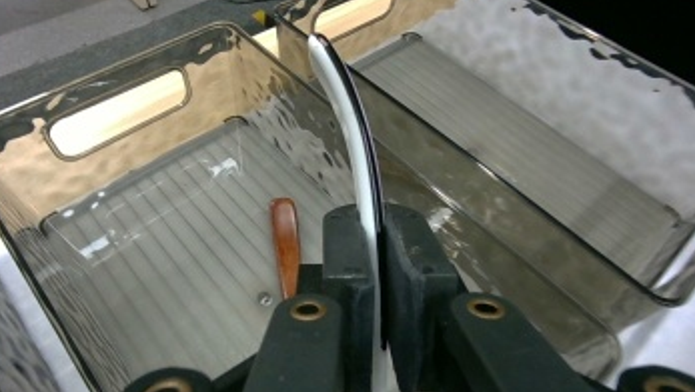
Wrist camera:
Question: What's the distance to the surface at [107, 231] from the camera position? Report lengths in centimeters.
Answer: 25.3

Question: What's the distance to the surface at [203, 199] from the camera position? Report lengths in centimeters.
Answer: 27.3

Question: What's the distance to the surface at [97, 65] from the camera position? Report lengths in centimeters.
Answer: 137.0

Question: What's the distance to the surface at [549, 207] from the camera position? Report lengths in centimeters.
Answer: 29.6

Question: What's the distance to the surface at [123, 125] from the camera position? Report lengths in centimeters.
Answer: 25.8

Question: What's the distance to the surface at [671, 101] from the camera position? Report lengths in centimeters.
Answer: 27.1

